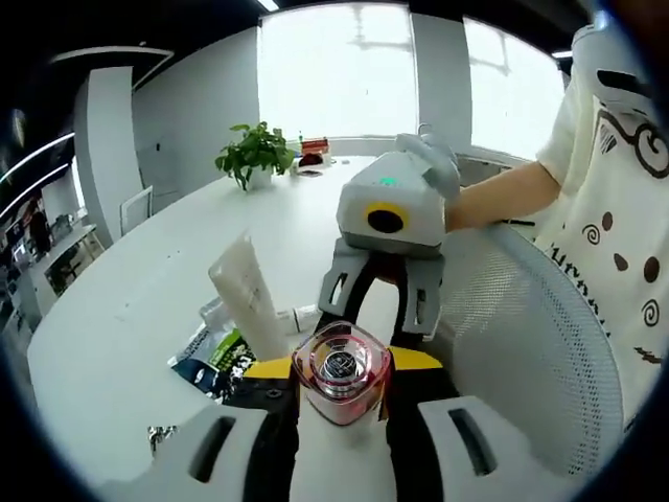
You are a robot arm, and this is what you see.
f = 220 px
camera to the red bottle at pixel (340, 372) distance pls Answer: About 8.6 centimetres.
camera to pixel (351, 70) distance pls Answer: About 181.2 centimetres.
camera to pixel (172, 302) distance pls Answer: About 33.9 centimetres.
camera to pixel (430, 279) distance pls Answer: About 15.4 centimetres.
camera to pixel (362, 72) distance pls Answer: About 181.8 centimetres.
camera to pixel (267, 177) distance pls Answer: About 99.5 centimetres.
